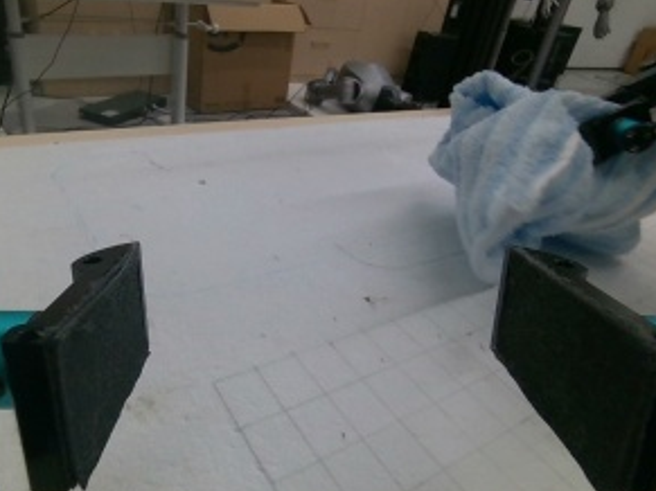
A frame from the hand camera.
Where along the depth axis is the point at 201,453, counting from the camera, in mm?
165 mm
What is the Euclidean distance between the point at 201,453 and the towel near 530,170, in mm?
210 mm
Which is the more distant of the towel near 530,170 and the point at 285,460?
the towel near 530,170
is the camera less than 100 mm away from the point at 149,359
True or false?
false
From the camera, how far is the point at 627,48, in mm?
4113 mm
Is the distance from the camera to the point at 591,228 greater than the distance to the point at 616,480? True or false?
true
